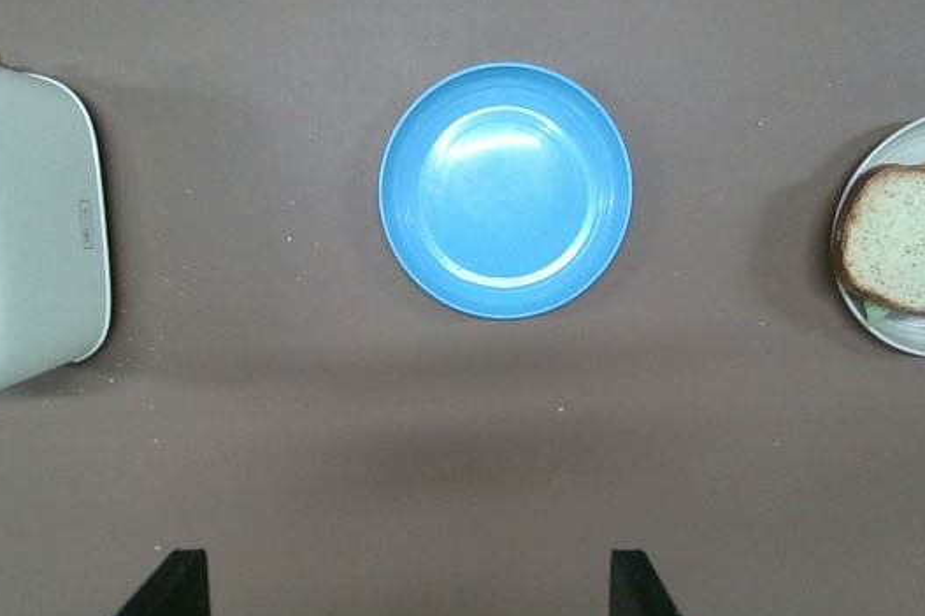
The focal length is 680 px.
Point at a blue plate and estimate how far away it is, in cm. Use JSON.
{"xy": [506, 179], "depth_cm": 54.9}
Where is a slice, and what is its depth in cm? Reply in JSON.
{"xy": [924, 232], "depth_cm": 51.0}
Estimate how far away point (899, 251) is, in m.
0.513
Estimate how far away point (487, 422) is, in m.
0.588
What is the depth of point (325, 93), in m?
0.546
